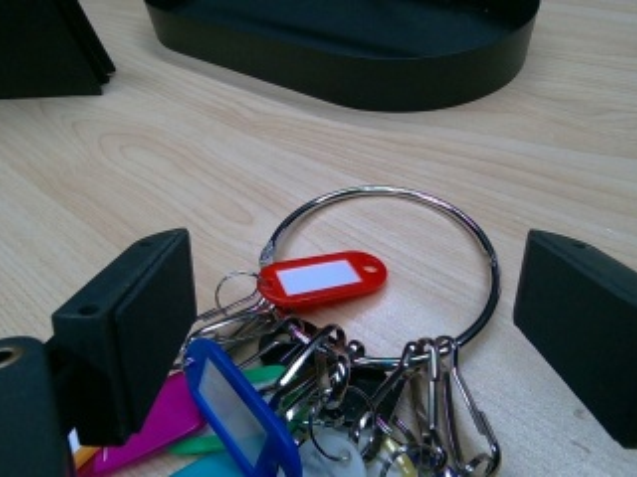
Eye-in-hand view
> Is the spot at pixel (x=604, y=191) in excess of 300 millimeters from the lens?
No
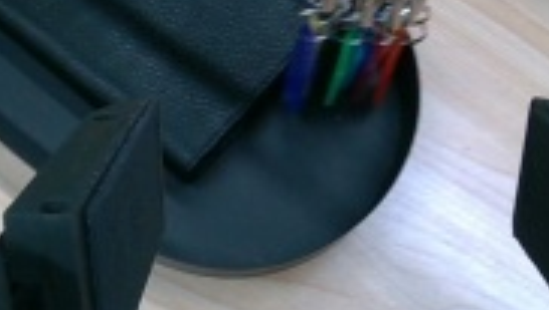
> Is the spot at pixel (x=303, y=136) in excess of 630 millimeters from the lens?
No
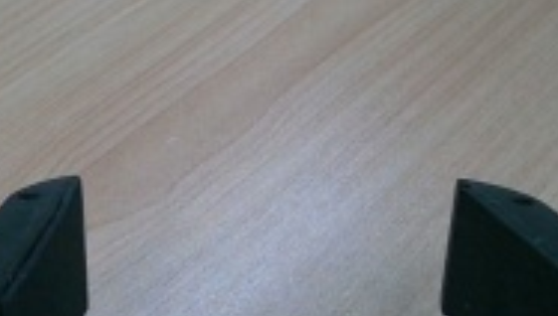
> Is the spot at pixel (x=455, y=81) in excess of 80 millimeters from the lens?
Yes
